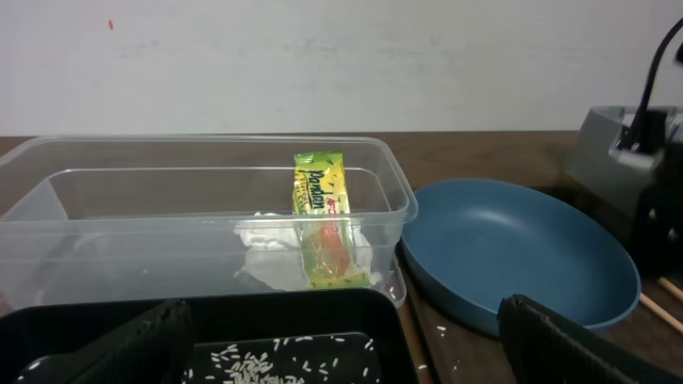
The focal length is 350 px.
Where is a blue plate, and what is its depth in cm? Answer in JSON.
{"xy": [498, 241], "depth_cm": 37.4}
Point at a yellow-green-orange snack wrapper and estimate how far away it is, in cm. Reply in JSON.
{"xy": [321, 196], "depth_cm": 31.5}
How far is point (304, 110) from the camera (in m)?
0.589
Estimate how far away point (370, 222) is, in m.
0.240
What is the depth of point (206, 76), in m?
0.535
